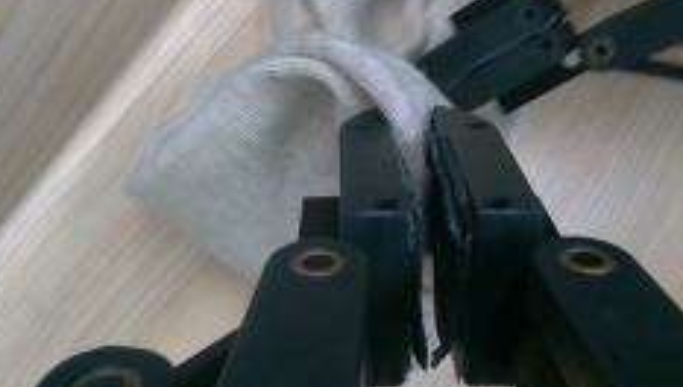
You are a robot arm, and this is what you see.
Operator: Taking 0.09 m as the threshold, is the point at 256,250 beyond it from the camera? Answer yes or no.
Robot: Yes
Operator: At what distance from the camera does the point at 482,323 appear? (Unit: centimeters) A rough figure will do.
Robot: Around 8 cm
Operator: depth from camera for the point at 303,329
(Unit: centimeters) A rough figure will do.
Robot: Around 6 cm
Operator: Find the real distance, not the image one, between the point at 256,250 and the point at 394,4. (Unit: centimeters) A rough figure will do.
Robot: Around 7 cm
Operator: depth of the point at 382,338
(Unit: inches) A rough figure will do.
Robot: Around 3 in
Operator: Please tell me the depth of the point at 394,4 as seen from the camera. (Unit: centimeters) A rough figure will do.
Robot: Around 17 cm
